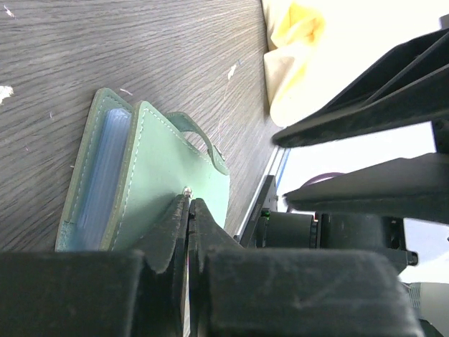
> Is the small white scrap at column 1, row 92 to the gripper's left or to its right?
Left.
